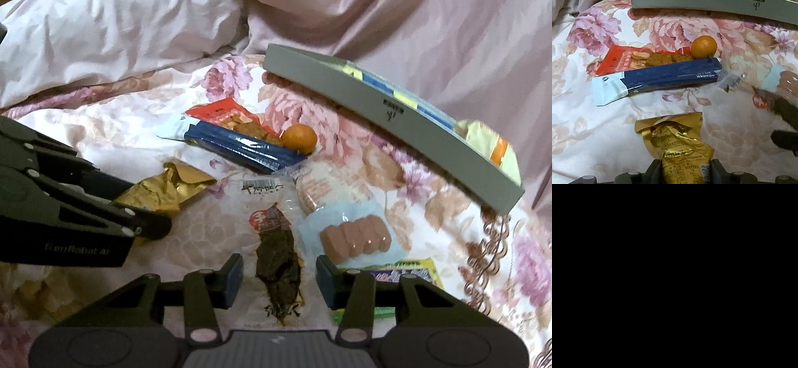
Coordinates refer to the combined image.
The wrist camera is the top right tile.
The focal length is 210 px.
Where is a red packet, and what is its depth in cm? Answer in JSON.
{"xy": [631, 59], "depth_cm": 28.8}
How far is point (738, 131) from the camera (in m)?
0.210
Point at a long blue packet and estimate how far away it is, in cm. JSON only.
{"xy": [656, 83], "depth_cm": 23.8}
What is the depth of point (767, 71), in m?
0.262
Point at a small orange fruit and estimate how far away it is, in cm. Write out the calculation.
Location: (705, 47)
Edge pixels: (690, 48), (717, 45)
Apparent size = √((717 - 690)² + (48 - 45)²) = 27 px
Physical size ≈ 3.7 cm
Depth = focal length × physical size / apparent size = 210 × 3.7 / 27 = 28.8 cm
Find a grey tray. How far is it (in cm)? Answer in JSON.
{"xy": [726, 2], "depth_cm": 26.6}
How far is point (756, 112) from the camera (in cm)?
23.3
